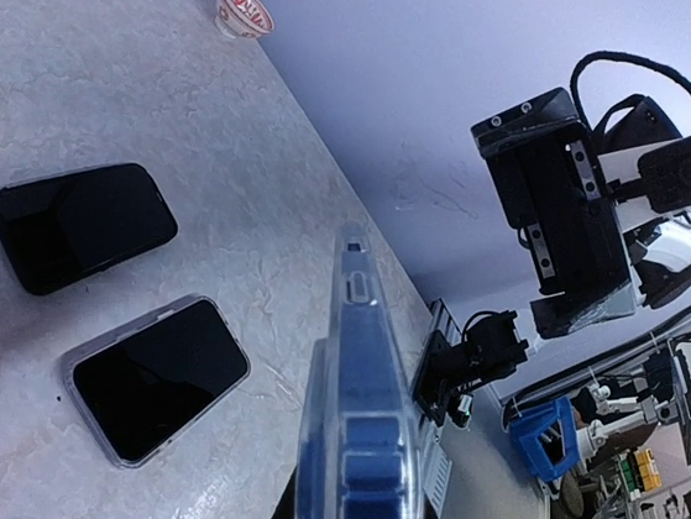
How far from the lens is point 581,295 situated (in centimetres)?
23.4

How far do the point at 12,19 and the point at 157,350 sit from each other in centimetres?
33.1

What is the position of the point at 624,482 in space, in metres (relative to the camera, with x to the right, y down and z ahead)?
(2.407, 1.950, 2.898)

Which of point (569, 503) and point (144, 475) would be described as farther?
point (569, 503)

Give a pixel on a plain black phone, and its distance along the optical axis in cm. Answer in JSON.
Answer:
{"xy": [80, 225], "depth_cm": 27.0}

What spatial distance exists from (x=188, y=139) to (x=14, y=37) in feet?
0.704

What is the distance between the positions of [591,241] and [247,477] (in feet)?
0.950

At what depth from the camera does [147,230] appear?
1.060 ft

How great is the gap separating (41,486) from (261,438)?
18.3cm

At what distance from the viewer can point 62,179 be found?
0.268 metres

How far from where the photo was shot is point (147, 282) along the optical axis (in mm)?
309

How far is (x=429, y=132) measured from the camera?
75.9cm

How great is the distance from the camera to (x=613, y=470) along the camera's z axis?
306.0 centimetres

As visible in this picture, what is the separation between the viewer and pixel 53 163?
0.275 m

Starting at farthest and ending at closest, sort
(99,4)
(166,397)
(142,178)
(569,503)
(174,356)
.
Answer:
(569,503) > (99,4) > (142,178) > (174,356) > (166,397)

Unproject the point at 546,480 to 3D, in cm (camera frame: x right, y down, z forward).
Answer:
(43.2, 47.8, 79.0)

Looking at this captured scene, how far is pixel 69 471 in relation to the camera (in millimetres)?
193

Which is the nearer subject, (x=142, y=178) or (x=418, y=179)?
(x=142, y=178)
